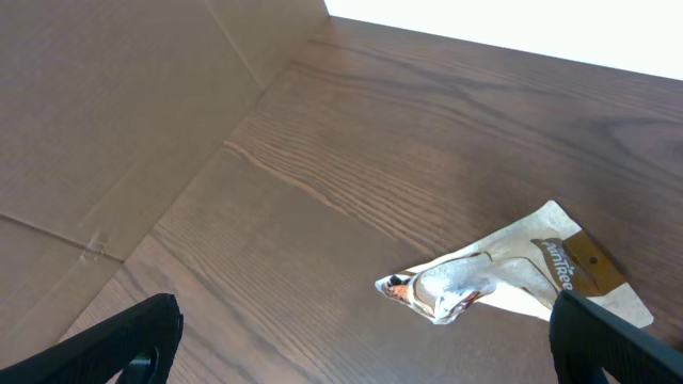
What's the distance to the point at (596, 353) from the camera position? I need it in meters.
0.077 meters
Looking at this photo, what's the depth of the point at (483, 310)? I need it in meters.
0.370 meters
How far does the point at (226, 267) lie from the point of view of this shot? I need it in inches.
19.4 inches
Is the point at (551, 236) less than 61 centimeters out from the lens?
yes
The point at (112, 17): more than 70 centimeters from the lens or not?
no
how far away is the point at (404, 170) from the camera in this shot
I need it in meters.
0.481 meters
